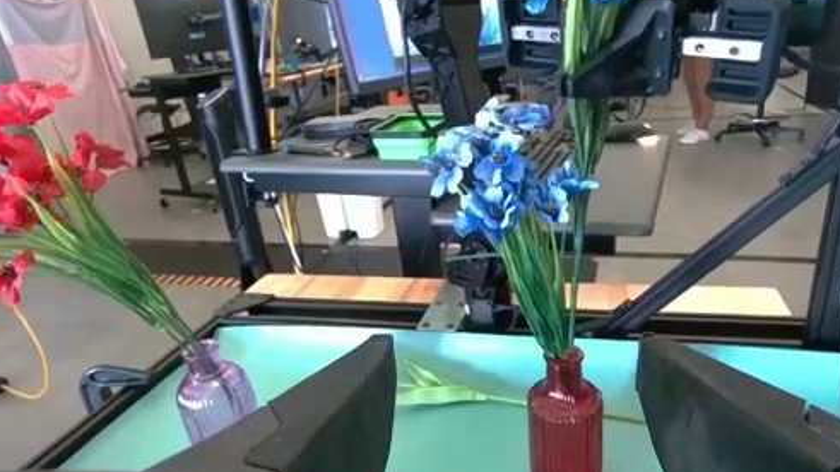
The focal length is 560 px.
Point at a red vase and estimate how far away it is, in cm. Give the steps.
Pixel: (565, 399)
Edges: (529, 428), (600, 425)
Size in the image = √((600 - 529)² + (428 - 425)²) = 71 px
Real size ≈ 5.5 cm
Distance from the camera = focal length · real size / size in the image = 560 · 5.5 / 71 = 43.4 cm
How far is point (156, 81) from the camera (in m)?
3.592
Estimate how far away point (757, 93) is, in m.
0.333
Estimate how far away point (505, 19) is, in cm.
40.4
